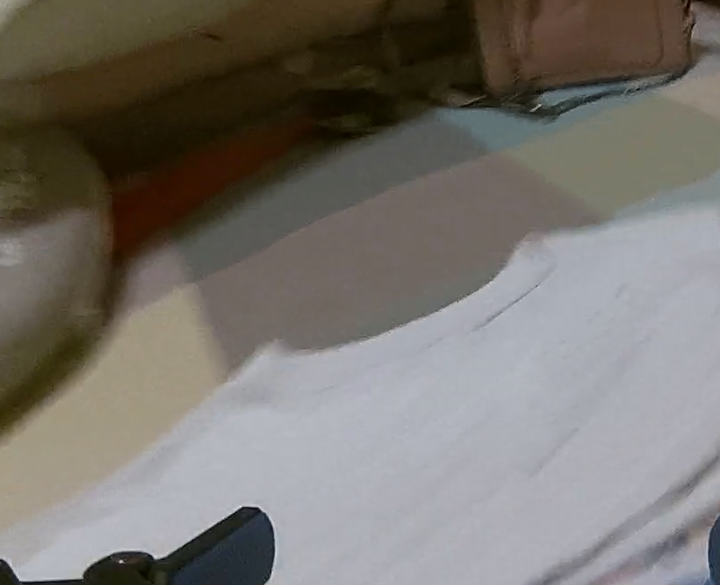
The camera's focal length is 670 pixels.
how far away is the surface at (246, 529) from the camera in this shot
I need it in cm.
12.7 centimeters.
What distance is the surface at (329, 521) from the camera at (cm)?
24.5 centimeters.
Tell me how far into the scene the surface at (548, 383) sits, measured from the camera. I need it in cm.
27.6 centimeters.
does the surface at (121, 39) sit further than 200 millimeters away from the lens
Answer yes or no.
Yes.
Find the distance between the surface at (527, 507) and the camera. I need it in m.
0.226 meters.
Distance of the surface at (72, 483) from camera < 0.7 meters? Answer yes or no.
Yes.
